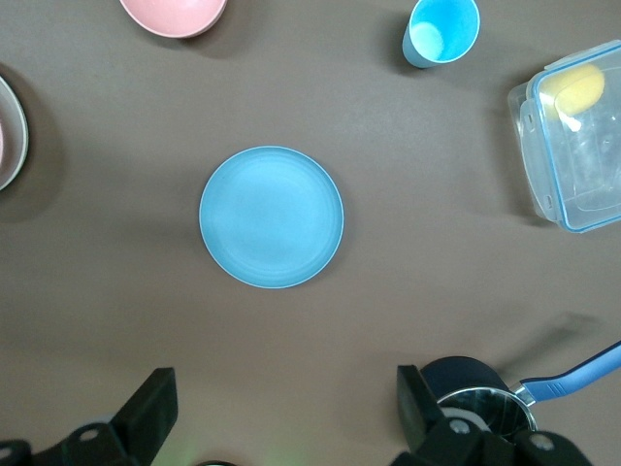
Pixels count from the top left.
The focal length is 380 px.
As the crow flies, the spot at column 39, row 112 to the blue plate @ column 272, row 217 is 351 mm.
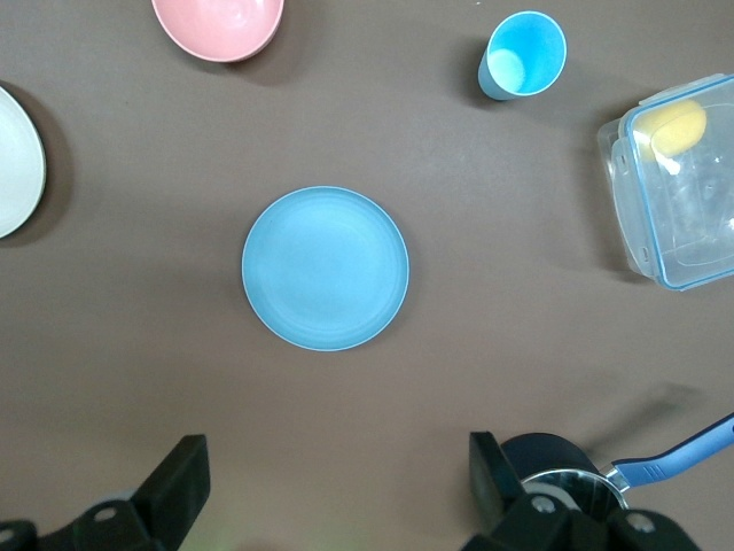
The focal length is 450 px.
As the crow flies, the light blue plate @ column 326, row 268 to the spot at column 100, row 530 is 457 mm.
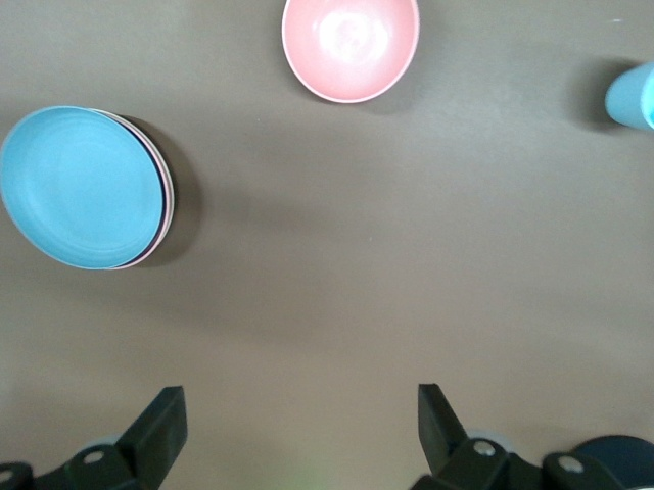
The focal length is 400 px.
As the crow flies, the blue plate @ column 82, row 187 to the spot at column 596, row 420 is 764 mm.
